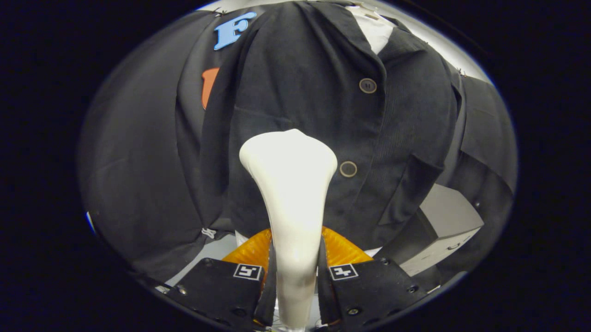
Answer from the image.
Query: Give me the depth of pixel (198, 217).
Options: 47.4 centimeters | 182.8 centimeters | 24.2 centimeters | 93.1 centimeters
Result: 93.1 centimeters
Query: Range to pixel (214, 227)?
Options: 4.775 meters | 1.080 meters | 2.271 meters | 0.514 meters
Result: 1.080 meters
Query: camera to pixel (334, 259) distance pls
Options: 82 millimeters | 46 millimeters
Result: 82 millimeters
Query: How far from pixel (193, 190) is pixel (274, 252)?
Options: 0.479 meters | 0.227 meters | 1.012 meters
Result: 1.012 meters
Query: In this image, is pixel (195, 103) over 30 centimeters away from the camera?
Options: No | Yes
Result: Yes
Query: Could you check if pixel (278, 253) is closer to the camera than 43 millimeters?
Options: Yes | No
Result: No
